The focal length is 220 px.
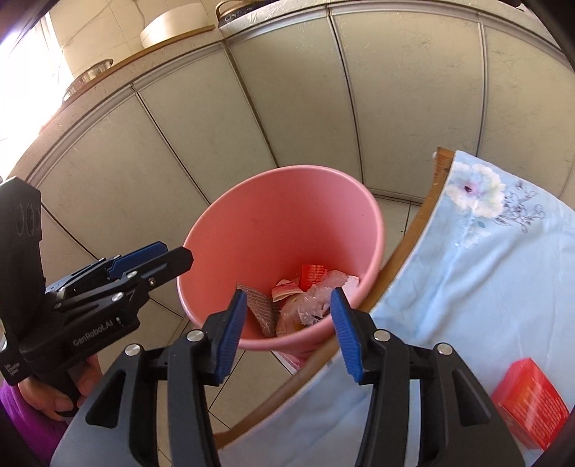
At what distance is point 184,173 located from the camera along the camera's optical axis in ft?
1.919

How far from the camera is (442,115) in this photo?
427 millimetres

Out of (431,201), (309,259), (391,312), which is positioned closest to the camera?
(391,312)

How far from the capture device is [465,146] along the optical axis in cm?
44.7

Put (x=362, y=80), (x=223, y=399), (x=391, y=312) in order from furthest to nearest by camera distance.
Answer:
1. (x=223, y=399)
2. (x=362, y=80)
3. (x=391, y=312)

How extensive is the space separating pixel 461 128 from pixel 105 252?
39.66 inches

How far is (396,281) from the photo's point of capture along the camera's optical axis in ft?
0.506

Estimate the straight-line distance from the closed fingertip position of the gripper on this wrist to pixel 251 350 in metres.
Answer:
0.061

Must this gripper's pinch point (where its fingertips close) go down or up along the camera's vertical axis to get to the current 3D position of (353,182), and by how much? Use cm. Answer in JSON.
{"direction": "up", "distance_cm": 9.4}

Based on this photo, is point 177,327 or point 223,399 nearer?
point 223,399

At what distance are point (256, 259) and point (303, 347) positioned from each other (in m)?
0.212

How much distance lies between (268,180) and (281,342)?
8.27 inches

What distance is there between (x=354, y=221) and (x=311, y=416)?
0.677ft

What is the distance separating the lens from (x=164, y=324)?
605mm

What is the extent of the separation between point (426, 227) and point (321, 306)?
0.593 ft

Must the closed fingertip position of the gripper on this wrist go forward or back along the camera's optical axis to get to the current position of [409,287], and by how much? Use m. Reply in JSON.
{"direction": "forward", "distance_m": 0.020}

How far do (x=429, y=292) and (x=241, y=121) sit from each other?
78.2 centimetres

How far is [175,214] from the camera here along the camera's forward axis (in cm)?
59.1

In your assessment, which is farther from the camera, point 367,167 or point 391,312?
point 367,167

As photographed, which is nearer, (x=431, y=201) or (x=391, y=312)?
(x=391, y=312)

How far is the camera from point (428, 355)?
2.66 inches

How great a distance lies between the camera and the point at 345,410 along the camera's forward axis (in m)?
0.111

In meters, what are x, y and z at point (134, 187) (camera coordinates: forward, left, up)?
(0.459, 0.400, 0.129)

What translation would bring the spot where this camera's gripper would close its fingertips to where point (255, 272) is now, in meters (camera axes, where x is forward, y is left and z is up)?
(0.228, 0.056, -0.022)

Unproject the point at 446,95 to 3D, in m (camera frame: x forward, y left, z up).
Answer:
(0.372, -0.409, 0.368)

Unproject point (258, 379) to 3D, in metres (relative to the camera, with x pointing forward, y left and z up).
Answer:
(0.568, 0.091, -0.432)

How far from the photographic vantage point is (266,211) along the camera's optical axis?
317mm
